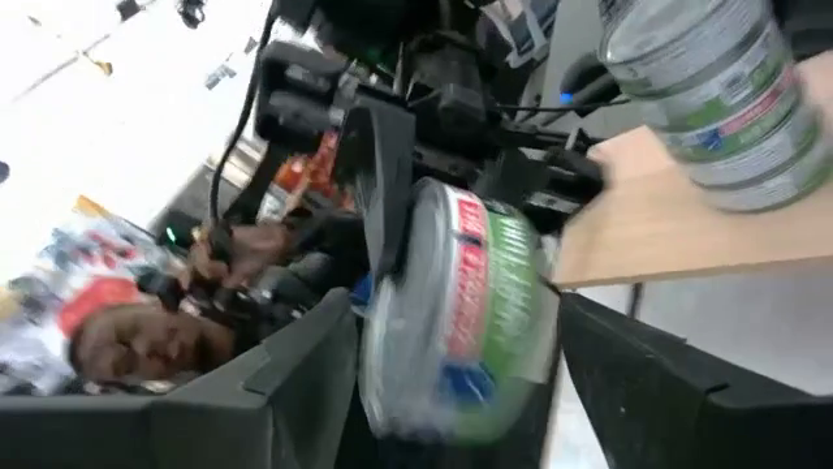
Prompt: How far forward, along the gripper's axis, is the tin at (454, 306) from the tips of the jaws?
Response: Something like 0.023 m.

